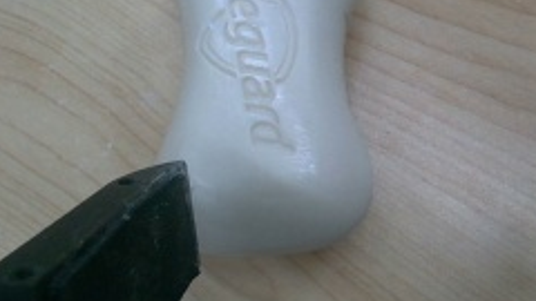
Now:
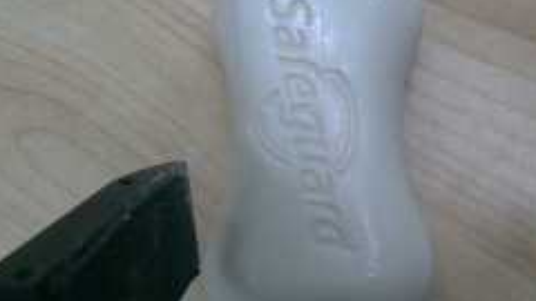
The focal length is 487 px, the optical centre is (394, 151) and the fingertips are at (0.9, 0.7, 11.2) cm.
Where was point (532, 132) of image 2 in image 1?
[472, 76]
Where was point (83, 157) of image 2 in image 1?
[42, 103]
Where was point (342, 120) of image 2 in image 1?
[282, 35]
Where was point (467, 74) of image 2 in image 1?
[409, 25]
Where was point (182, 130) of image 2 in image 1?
[139, 78]
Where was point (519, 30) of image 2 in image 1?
out of view
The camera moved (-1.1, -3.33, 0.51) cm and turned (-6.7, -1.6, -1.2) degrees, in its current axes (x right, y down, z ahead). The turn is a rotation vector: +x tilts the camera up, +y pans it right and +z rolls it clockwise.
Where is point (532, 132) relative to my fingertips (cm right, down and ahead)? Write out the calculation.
In image 1: (472, 76)
Lens distortion: small
Without the rotation = (472, 76) rotated by (6.7, 1.6, 1.2) degrees = (490, 18)
Parallax in y = 18 − 132 = -114 px
Pixels from centre = 18 − 151 = -133 px
Depth = (focal length × move down − pixels from centre × move ahead) / parallax = (487 × (-3.33) − (-133) × 0.51) / (-114) = (-1621.71 − (-67.83)) / (-114) = -1553.88 / (-114) = 13.6 cm
Right of the camera = (x − centre x) × depth / focal length = (532 − 394) × 13.6 / 487 = 3.9 cm
Down from the camera = (y − centre y) × depth / focal length = (132 − 151) × 13.6 / 487 = -0.5 cm
From the fingertips = (right, down, depth) − fingertips = (3.9, -0.5, 13.6) − (0.9, 0.7, 11.2) = (3.0, -1.2, 2.4) cm
Would the fingertips close on that exact spot? no
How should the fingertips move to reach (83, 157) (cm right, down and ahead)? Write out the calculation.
In image 1: (42, 103)
Lens distortion: small
Without the rotation = (42, 103) rotated by (6.7, 1.6, 1.2) degrees = (57, 39)
Parallax in y = 39 − 157 = -118 px
Pixels from centre = 39 − 151 = -112 px
Depth = (focal length × move down − pixels from centre × move ahead) / parallax = (487 × (-3.33) − (-112) × 0.51) / (-118) = (-1621.71 − (-57.12)) / (-118) = -1564.59 / (-118) = 13.3 cm
Right of the camera = (x − centre x) × depth / focal length = (83 − 394) × 13.3 / 487 = -8.5 cm
Down from the camera = (y − centre y) × depth / focal length = (157 − 151) × 13.3 / 487 = 0.2 cm
From the fingertips = (right, down, depth) − fingertips = (-8.5, 0.2, 13.3) − (0.9, 0.7, 11.2) = (-9.4, -0.5, 2.1) cm
Would the fingertips close on that exact spot? no
